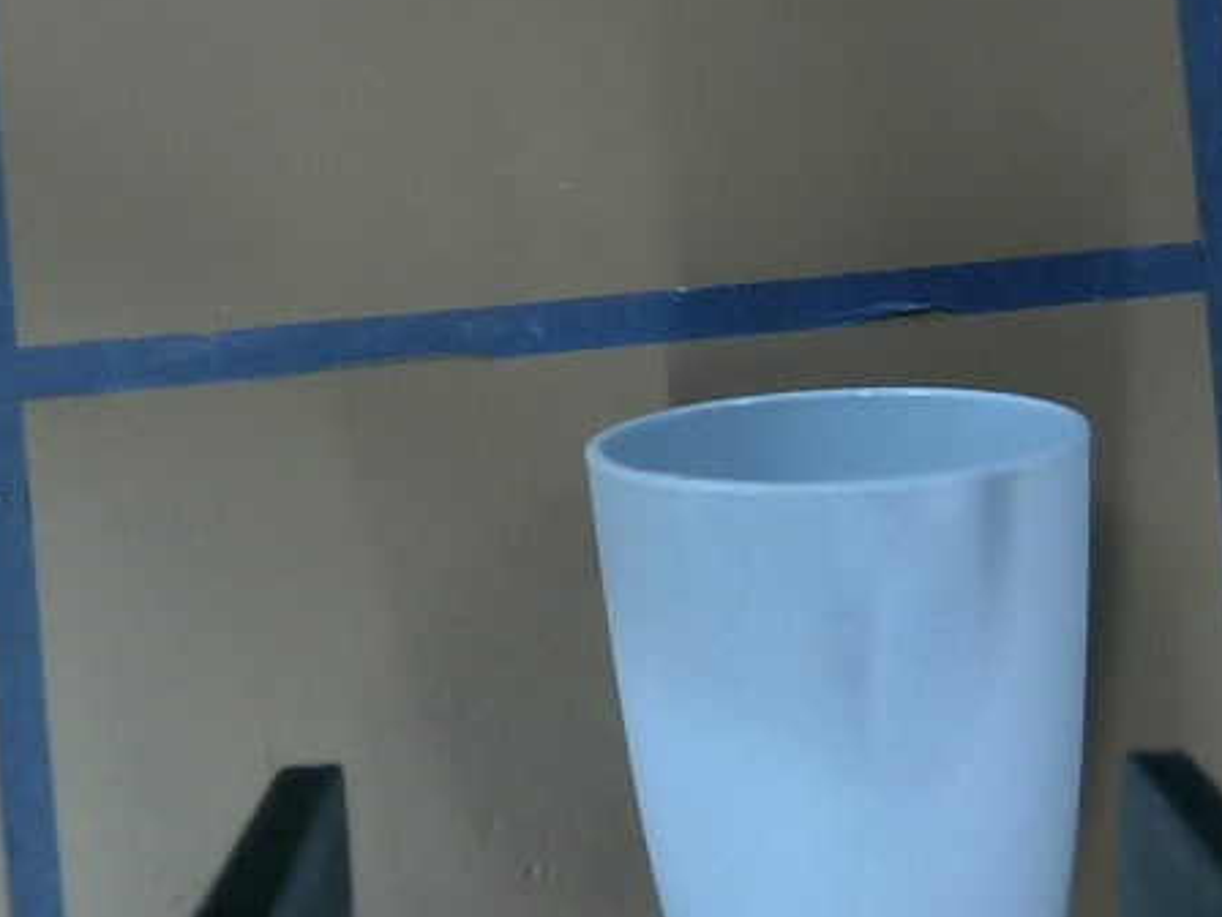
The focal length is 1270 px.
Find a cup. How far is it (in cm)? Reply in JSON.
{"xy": [846, 571], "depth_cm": 17.5}
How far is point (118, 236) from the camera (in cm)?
23.7
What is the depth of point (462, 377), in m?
0.240
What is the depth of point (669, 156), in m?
0.242
